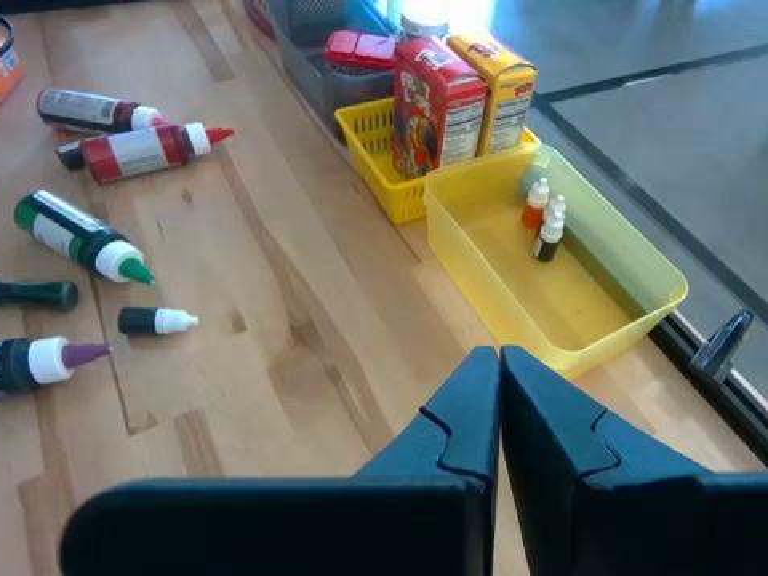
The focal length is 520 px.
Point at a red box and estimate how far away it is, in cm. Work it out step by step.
Position in the image: (439, 87)
Edges: (438, 166), (441, 41)
Apparent size = √((441 − 438)² + (166 − 41)²) = 125 px
Physical size ≈ 9.5 cm
Distance from the camera = focal length × physical size ÷ apparent size = 520 × 9.5 ÷ 125 = 39.5 cm
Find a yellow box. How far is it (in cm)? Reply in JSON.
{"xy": [500, 64], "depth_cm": 39.7}
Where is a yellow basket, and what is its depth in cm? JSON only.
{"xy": [364, 119], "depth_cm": 46.6}
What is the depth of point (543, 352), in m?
0.33
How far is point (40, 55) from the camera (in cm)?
54.1
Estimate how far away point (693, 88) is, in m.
2.37
